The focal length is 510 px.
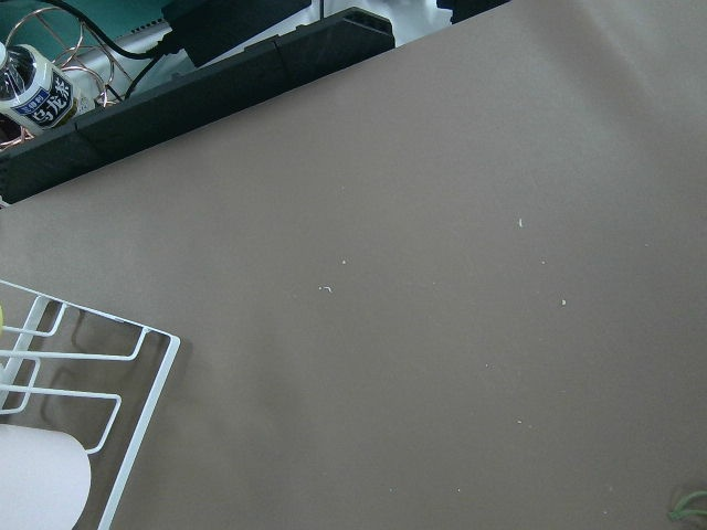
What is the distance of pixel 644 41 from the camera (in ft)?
1.477

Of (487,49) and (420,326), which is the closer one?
(420,326)

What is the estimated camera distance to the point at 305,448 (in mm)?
382

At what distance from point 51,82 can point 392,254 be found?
12.60 inches

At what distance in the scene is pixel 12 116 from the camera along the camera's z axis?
0.429 meters

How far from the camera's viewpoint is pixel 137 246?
17.58 inches

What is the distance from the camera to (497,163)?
43.2cm

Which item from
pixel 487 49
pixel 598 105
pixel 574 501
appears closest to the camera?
pixel 574 501

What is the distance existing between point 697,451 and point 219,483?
0.340m

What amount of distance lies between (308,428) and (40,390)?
7.07 inches

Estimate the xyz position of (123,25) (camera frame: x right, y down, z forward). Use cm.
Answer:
(-27.2, -28.6, 60.4)

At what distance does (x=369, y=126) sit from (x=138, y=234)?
0.224 m

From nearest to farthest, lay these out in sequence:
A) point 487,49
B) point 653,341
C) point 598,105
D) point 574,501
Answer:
point 574,501 < point 653,341 < point 598,105 < point 487,49

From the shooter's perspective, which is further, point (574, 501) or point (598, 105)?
point (598, 105)

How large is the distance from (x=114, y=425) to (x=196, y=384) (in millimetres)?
71

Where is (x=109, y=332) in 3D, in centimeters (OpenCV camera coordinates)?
(-20.2, 5.4, 42.5)

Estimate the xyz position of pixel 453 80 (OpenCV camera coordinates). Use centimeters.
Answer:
(8.9, -16.9, 46.0)

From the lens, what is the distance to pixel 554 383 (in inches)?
14.77

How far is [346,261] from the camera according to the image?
0.421m

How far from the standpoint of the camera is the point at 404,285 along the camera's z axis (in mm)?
410

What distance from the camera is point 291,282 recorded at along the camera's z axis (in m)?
0.421

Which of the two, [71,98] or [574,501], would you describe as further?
[71,98]

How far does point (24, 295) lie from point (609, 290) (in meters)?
0.482
